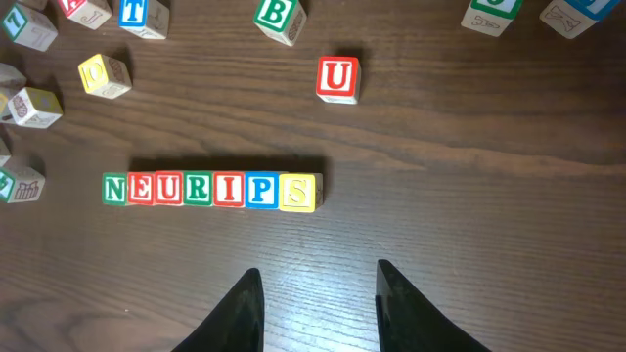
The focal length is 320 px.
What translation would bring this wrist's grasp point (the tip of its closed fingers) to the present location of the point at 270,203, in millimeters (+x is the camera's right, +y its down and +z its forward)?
(-32, -11, 165)

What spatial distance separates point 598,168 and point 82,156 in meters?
0.475

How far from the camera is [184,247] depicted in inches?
12.51

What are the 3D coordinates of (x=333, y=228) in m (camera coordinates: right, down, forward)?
(0.020, 0.047, 0.278)

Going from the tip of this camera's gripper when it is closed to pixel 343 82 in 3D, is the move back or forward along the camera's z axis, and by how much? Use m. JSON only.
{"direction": "forward", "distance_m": 0.147}

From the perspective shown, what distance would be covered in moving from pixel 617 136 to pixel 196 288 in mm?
373

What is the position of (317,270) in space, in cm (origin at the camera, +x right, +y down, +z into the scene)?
(0.7, 8.6, 28.3)

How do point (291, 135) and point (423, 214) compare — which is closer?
point (423, 214)

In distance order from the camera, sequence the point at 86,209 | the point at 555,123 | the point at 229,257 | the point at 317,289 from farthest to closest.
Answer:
the point at 86,209
the point at 229,257
the point at 317,289
the point at 555,123

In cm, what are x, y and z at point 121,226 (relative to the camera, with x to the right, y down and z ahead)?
(-20.1, 5.5, 33.7)

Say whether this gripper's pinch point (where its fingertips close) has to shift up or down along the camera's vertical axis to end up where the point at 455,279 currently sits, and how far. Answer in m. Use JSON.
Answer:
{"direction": "down", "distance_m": 0.049}

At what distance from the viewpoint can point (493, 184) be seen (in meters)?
0.245

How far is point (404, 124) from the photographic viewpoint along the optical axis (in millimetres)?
261

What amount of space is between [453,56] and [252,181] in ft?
0.622

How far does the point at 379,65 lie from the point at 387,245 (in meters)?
0.152

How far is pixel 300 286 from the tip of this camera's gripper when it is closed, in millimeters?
204

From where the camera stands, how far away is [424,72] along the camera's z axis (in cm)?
25.6

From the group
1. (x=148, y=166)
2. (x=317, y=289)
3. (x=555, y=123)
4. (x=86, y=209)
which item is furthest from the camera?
(x=86, y=209)

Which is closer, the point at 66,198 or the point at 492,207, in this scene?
the point at 492,207

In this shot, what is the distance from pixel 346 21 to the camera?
10.65 inches

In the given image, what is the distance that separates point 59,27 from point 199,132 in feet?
0.706

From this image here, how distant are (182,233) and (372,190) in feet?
0.632

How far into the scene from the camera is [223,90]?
302 mm

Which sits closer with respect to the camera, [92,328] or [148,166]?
[148,166]

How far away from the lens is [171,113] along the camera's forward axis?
1.041 ft

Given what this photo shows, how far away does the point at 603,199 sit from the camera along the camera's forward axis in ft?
0.743

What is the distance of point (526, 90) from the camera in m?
0.237
